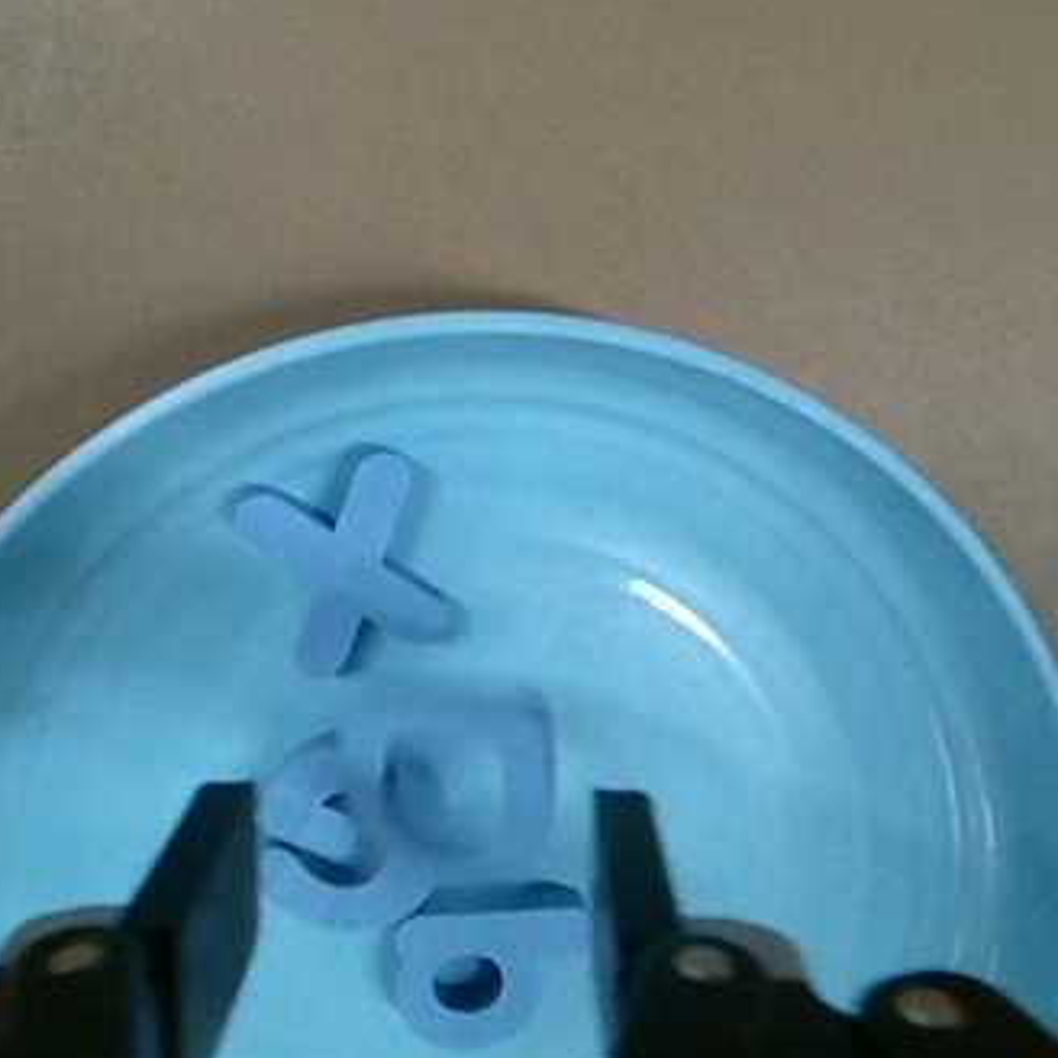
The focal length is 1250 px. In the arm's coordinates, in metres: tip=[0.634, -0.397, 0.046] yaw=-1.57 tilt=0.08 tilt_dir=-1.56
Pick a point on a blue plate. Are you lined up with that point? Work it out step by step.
Blue plate: pixel (846, 662)
Where the gripper would land: (417, 773)
Error right in the picture ≈ 0.071 m
Error up in the picture ≈ 0.016 m
Picture right, in the arm's axes = (cos(yaw), sin(yaw)) = (cos(-1.57), sin(-1.57)) = (0.001, -1.000)
Picture up, in the arm's axes = (-sin(yaw), cos(yaw)) = (1.000, 0.001)
Move = error right · picture right + error up · picture up = 0.071 · (0.001, -1.000) + 0.016 · (1.000, 0.001) = (0.016, -0.071) m
Target = tip + move = (0.634, -0.397) + (0.016, -0.071) = (0.650, -0.468) m
Distance to move = √(0.016² + (-0.071)²) = 0.073 m
Lined up (within 0.02 m)? 0.073 ≥ 0.02, so no
